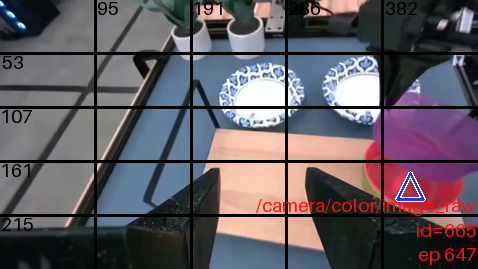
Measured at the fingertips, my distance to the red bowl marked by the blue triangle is 338 millimeters.
